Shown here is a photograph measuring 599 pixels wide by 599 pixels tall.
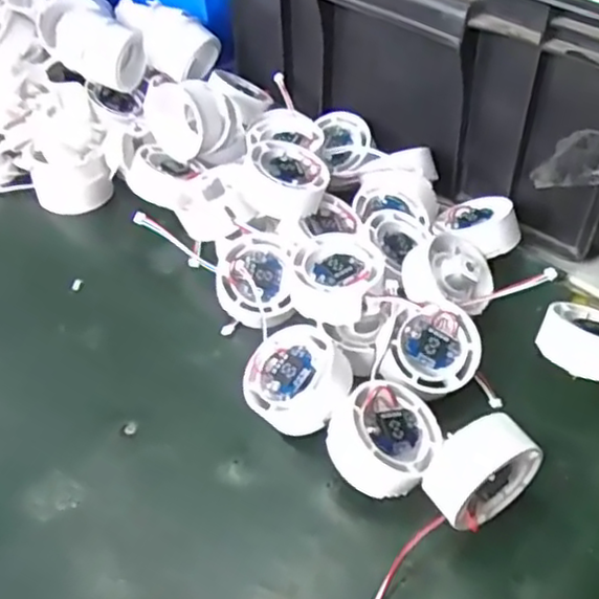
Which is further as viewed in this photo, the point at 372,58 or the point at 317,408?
the point at 372,58

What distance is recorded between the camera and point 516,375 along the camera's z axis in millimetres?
409

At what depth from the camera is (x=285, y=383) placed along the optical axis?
379 mm

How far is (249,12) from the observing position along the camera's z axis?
556mm

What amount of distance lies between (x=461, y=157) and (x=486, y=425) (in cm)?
23.4

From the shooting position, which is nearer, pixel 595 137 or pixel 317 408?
pixel 317 408

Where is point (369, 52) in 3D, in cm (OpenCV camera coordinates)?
(5.1, -18.2, 51.4)

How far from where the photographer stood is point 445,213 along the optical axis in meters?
0.483

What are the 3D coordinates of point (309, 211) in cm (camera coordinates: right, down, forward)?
(0.7, -5.8, 45.9)

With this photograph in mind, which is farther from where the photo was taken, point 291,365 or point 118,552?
point 291,365

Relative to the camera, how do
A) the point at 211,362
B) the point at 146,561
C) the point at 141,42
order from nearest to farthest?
the point at 146,561
the point at 211,362
the point at 141,42

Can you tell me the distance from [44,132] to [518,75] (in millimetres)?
331

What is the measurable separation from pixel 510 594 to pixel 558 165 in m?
0.257

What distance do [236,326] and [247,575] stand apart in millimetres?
155

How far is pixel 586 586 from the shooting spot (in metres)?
0.321

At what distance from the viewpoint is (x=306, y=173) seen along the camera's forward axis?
457 mm

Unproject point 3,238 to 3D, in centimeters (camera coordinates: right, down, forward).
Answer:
(-21.2, -4.4, 51.8)

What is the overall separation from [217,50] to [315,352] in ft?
1.076

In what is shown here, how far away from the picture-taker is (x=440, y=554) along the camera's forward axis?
13.39 inches

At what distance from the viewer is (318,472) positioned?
374 millimetres

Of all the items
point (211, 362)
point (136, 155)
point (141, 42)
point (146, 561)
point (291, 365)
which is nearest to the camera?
point (146, 561)

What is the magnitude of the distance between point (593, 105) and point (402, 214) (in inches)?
5.26

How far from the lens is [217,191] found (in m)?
0.467
